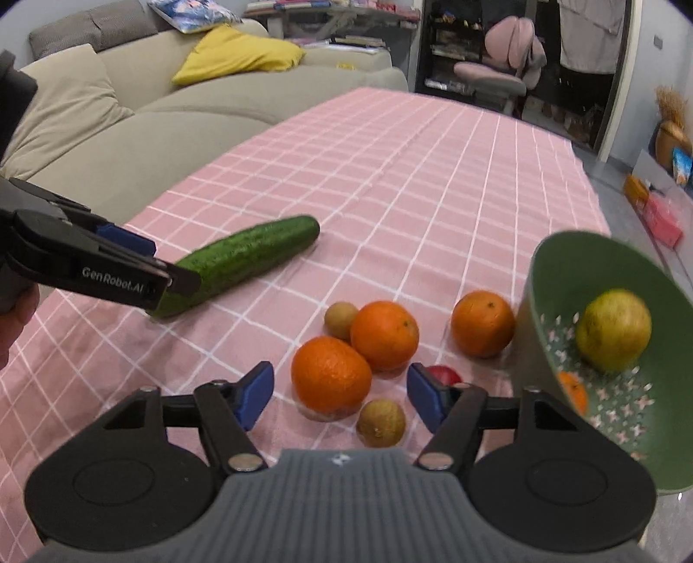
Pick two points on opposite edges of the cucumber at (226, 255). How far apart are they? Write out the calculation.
True size ~ 3.8 cm
Edge pixels: (219, 240), (240, 283)
Apparent size = sqrt((240 - 219)**2 + (283 - 240)**2) = 48 px
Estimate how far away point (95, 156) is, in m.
0.471
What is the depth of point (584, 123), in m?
2.185
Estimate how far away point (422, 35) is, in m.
1.859
